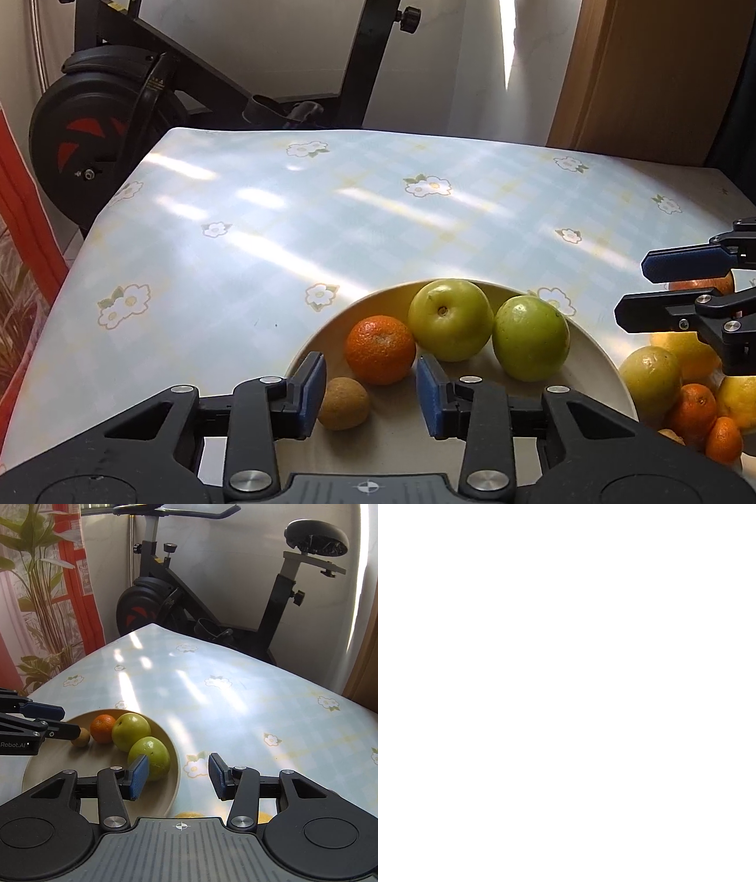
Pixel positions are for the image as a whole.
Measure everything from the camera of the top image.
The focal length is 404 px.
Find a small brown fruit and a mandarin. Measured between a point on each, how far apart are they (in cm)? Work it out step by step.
Small brown fruit: at (343, 403), depth ~ 18.9 cm
Mandarin: at (379, 348), depth ~ 20.3 cm
Offset in the image plane ~ 3.1 cm
Depth offset = 20.3 - 18.9 = 1.4 cm
Distance = sqrt(offset in the image plane**2 + depth offset**2) = sqrt(3.1**2 + 1.4**2) = 3.4 cm
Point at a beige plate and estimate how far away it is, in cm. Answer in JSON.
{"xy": [601, 360], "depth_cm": 21.0}
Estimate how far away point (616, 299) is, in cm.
28.0
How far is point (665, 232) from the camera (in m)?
0.35
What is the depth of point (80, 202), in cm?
79.5
